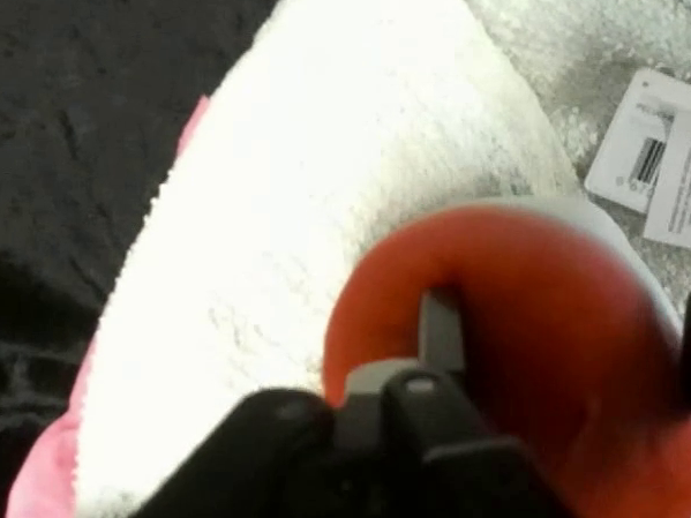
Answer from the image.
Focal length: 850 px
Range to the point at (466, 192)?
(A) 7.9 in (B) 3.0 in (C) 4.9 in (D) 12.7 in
A

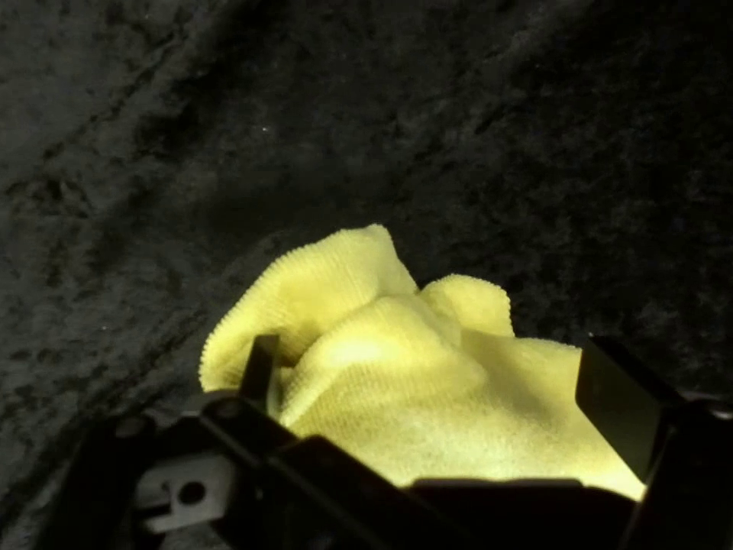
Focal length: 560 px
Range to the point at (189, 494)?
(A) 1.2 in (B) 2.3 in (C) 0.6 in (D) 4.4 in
D

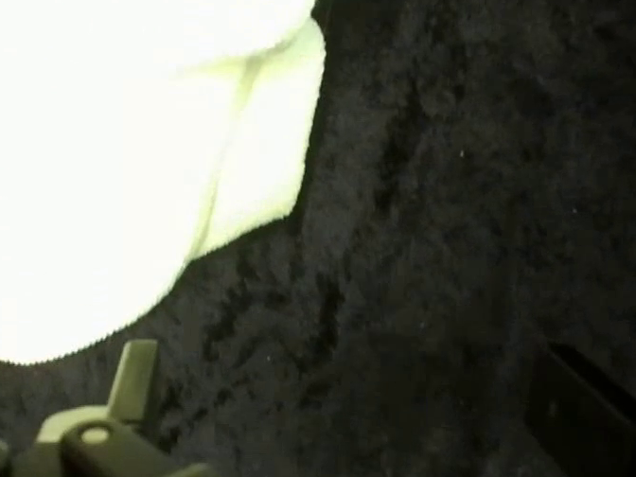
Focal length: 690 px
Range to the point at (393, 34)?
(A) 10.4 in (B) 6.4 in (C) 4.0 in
A

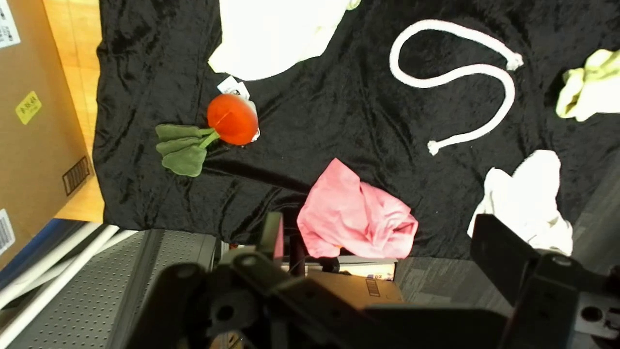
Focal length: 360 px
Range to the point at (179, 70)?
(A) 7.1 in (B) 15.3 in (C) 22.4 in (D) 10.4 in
C

